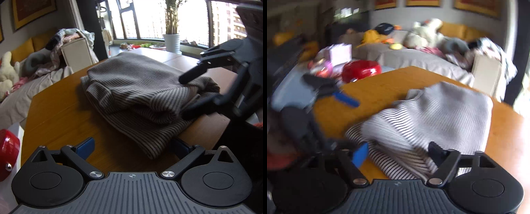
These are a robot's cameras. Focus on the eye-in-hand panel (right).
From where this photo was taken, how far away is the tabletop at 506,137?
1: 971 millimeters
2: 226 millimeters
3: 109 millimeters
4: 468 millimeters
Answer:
2: 226 millimeters
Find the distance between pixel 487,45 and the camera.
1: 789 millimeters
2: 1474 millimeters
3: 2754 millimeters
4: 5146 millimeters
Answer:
1: 789 millimeters
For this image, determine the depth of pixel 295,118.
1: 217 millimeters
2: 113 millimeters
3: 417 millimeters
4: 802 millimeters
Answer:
2: 113 millimeters
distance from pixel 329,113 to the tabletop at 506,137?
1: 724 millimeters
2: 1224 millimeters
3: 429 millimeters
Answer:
3: 429 millimeters
